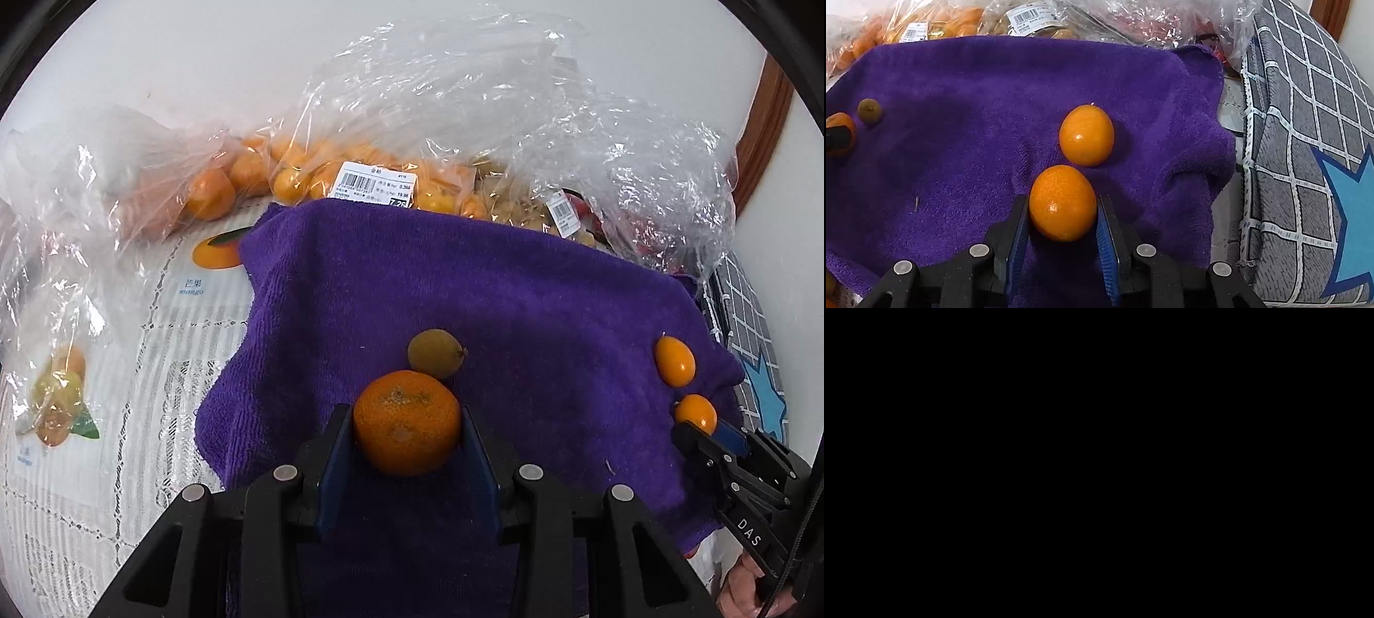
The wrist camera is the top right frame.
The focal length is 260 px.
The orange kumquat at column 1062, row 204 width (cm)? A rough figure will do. 3 centimetres or so.
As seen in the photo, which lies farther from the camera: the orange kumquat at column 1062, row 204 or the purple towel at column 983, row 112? The more distant is the purple towel.
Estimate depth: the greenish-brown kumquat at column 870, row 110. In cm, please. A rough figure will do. Depth: 18 centimetres.
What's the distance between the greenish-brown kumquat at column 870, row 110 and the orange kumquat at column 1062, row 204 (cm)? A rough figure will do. Best guess: 19 centimetres.
